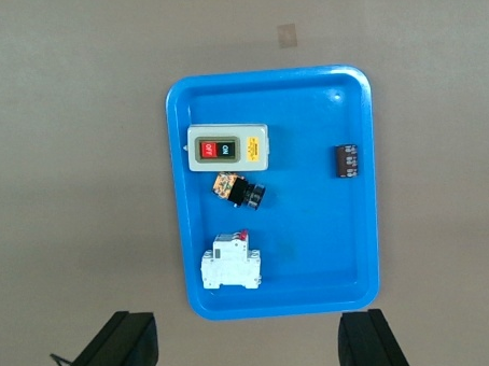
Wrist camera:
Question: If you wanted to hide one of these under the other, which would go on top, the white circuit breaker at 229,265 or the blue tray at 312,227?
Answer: the blue tray

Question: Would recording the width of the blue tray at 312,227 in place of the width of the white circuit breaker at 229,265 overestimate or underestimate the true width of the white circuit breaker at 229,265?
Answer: overestimate

